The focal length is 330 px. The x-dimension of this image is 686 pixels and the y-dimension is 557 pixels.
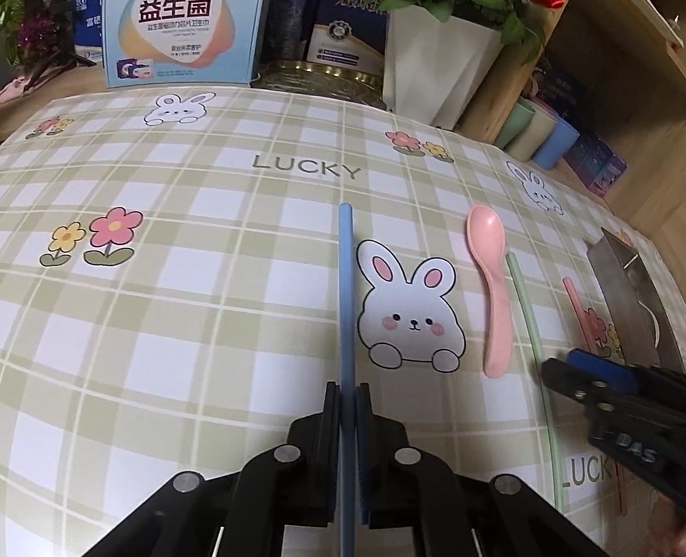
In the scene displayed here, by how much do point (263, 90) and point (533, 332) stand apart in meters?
0.401

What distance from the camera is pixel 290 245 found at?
0.686ft

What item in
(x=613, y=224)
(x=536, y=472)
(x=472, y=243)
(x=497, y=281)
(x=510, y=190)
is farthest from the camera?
(x=613, y=224)

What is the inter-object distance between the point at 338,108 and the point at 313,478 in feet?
1.291

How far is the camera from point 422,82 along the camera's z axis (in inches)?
15.04

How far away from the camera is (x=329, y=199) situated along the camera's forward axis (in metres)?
0.247

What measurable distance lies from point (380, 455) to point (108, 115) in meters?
0.427

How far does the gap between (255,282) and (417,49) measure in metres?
0.371

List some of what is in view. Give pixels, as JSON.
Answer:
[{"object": "blue chopstick", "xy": [345, 284]}]

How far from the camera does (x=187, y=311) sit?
163 mm

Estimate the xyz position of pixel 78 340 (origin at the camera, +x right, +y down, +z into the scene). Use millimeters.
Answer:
(-146, 30, 134)

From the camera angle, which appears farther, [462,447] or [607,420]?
[462,447]

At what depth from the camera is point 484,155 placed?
15.35 inches

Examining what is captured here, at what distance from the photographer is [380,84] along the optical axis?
0.548 m

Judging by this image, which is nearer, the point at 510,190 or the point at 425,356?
the point at 425,356

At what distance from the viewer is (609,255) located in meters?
0.279

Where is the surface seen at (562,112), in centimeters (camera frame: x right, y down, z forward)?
(53.7, -42.7, 60.0)

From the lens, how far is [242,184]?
236 millimetres
